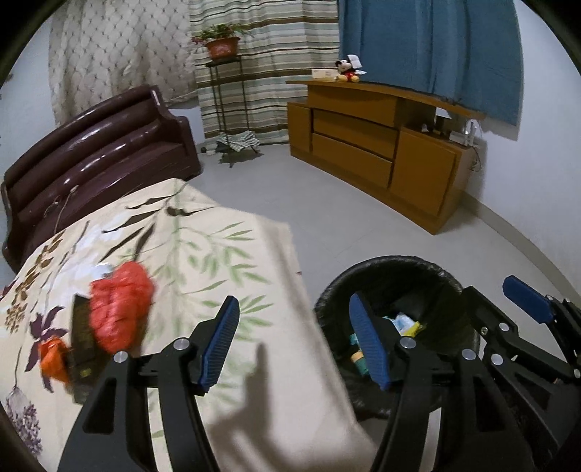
Would the table at (x=225, y=254) be more than 0.1 m from the camera in this shot? (Y/N)
Y

So which is further, the spot at (x=332, y=191) or the spot at (x=314, y=320)?
the spot at (x=332, y=191)

What's the length of the vector from the spot at (x=332, y=191) to the table at (x=225, y=254)?
1.277 m

What's the z-distance of the spot at (x=234, y=288) from the camera?
0.180 m

So which is further, the spot at (x=256, y=220) or the spot at (x=171, y=121)?
the spot at (x=171, y=121)

Hey, which is nearer the camera, the spot at (x=165, y=341) or the spot at (x=177, y=295)?
the spot at (x=165, y=341)

